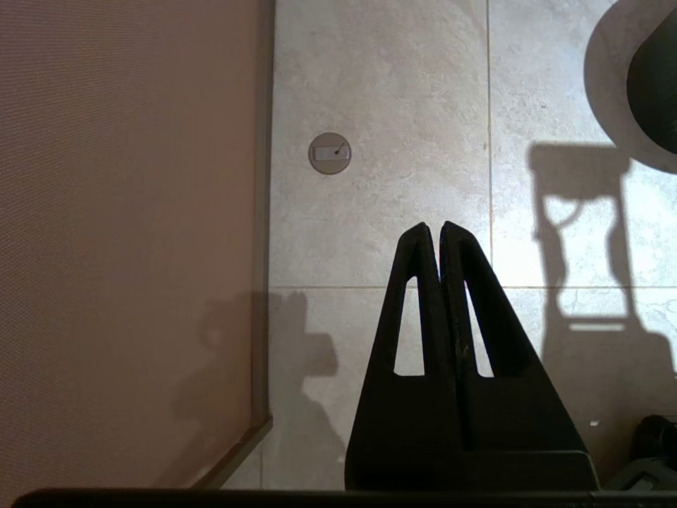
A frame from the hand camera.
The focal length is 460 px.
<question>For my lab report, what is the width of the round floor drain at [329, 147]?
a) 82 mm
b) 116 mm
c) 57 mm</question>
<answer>c</answer>
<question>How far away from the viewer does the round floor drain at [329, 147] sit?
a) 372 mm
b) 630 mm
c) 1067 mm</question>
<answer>b</answer>
